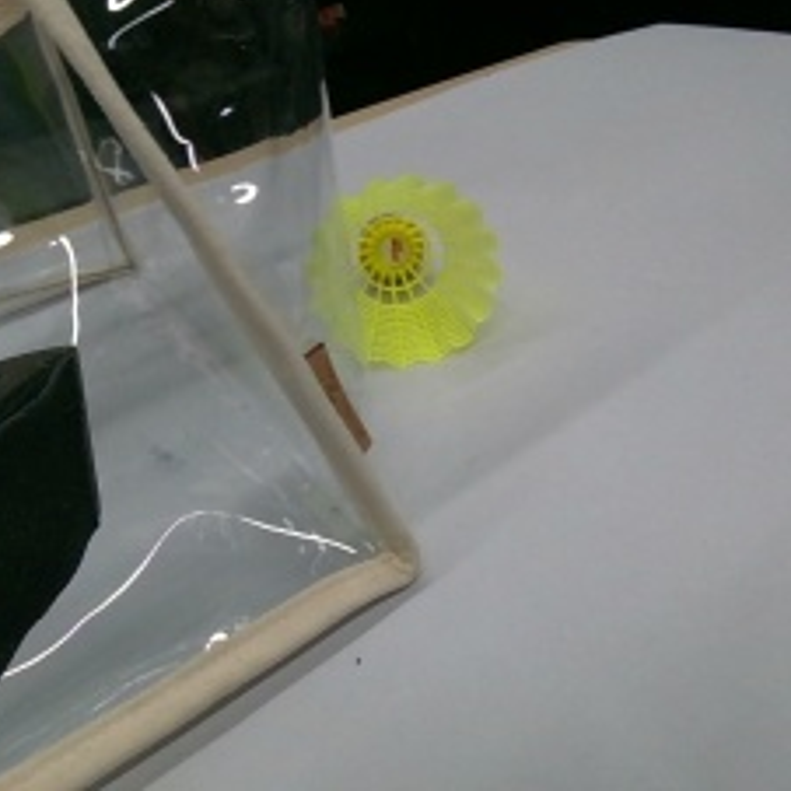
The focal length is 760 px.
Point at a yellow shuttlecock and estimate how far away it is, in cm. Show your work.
Location: (404, 271)
Edges: (389, 179), (420, 362)
Span in pixels = sqrt((420 - 389)^2 + (362 - 179)^2) = 186 px
True span: about 6.4 cm
Distance = focal length * true span / span in pixels = 760 * 6.4 / 186 = 26.2 cm
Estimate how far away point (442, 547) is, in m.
0.197
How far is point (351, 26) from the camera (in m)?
1.373
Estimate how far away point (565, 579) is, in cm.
18.4
